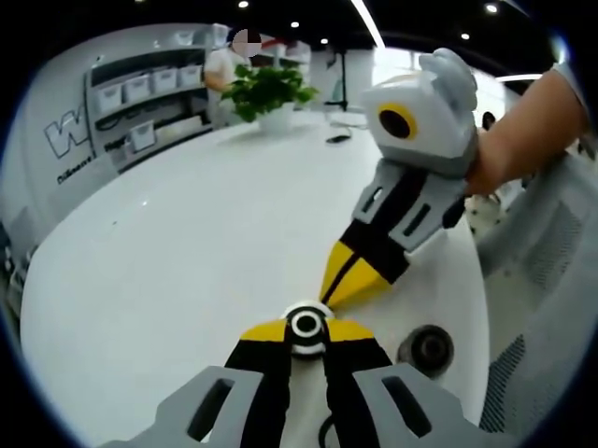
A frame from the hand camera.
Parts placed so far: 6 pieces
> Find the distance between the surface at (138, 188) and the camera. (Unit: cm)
40.6
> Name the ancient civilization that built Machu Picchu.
Machu Picchu was built by the Inca.
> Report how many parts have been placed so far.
6 pieces
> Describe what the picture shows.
A fisheye view of grippers with yellow tips reaching toward a small round object on a white table, with a plant, shelves and a person in the background.
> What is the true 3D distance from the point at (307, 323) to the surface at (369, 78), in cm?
461.8
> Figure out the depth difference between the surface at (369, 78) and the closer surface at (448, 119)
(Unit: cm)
304.6
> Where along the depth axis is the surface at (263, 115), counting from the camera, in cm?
65.2
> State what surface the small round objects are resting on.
They are on a smooth white table.
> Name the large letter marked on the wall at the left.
A W
